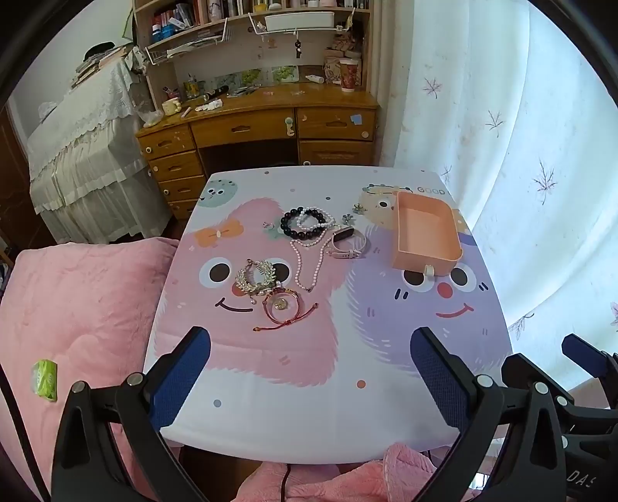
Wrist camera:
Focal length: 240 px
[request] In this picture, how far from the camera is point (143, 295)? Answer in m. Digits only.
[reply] 0.575
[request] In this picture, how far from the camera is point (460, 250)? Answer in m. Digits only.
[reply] 0.374
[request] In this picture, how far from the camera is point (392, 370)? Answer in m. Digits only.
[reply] 0.313
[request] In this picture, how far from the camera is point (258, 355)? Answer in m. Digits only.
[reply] 0.336
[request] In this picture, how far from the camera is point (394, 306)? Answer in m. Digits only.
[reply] 0.373
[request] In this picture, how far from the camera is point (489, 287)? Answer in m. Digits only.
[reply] 0.377
